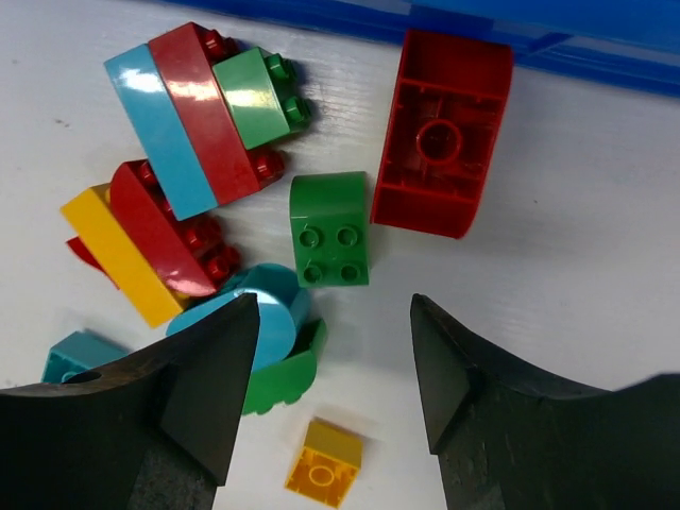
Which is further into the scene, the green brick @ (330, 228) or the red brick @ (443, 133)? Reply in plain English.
Of the green brick @ (330, 228) and the red brick @ (443, 133), the one with the larger depth is the green brick.
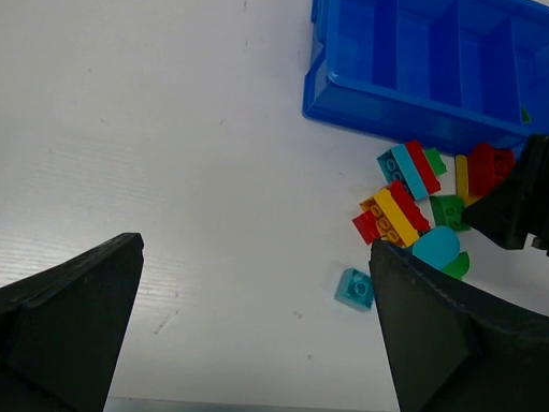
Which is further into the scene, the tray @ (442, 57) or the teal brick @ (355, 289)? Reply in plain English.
Of the tray @ (442, 57) and the teal brick @ (355, 289), the one with the larger depth is the tray.
